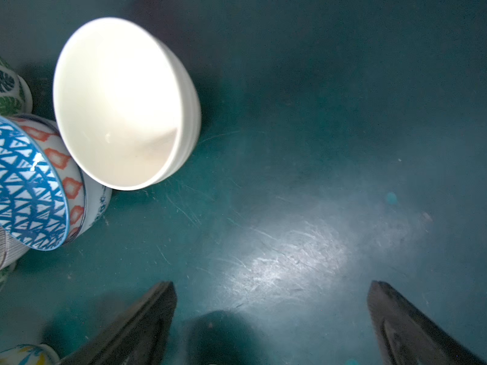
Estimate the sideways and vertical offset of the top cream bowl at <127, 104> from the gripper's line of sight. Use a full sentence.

To aim the arm at the top cream bowl at <127, 104>, jog it 124 millimetres left and 62 millimetres up.

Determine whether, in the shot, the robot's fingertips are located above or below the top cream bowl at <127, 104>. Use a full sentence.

In the shot, the robot's fingertips are below the top cream bowl at <127, 104>.

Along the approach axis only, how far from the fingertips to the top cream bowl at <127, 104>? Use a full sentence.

The gripper's remaining advance to be level with the top cream bowl at <127, 104> is 128 millimetres.

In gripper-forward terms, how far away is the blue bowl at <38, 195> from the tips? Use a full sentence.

The remaining forward travel before the fingers are even with the blue bowl at <38, 195> is 81 millimetres.

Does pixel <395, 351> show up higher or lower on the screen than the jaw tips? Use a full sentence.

In the photo, pixel <395, 351> appears lower than the jaw tips.

